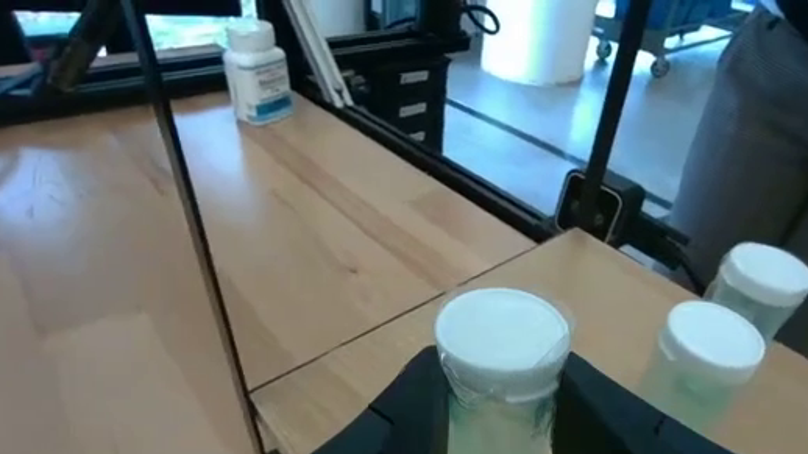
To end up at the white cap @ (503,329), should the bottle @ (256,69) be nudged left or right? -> right
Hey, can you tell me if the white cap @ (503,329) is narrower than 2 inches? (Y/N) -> Y
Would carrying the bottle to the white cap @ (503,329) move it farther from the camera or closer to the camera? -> closer
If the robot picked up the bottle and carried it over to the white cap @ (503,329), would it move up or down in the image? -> down
